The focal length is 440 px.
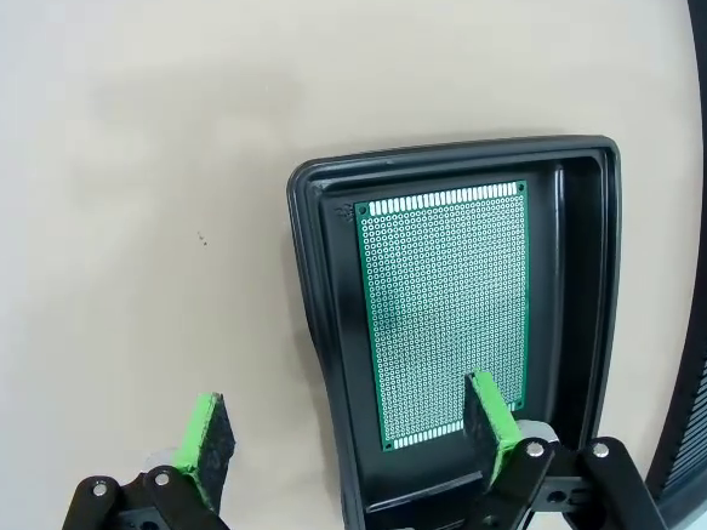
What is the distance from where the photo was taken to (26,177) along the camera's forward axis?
127 millimetres

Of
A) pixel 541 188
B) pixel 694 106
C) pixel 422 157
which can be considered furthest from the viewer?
pixel 694 106

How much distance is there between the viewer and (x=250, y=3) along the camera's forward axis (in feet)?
0.443

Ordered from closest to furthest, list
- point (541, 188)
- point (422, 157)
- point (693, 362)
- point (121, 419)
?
point (422, 157)
point (121, 419)
point (541, 188)
point (693, 362)

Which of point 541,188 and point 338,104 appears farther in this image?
point 541,188

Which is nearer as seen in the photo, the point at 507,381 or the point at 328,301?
the point at 328,301

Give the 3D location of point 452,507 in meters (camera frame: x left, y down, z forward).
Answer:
(-0.051, 0.125, 0.198)

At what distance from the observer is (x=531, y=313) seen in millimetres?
194

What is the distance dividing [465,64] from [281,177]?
0.284 ft

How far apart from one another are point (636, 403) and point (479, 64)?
9.40 inches

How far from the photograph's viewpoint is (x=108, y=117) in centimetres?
13.2

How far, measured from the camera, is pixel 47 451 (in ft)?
0.497

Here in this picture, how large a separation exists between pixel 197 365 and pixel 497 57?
0.175 meters

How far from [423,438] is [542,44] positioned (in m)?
0.191

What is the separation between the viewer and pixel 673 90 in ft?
0.638

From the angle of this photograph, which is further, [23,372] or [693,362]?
[693,362]

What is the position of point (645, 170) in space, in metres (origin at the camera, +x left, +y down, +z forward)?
(-0.160, -0.052, 0.199)

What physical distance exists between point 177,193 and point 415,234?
0.091m

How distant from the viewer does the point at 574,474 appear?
0.086 m

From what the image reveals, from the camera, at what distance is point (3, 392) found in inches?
5.53

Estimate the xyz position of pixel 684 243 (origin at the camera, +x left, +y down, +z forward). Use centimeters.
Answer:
(-21.0, -1.3, 22.2)

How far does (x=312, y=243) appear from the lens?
132 millimetres

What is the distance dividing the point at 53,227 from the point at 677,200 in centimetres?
31.6
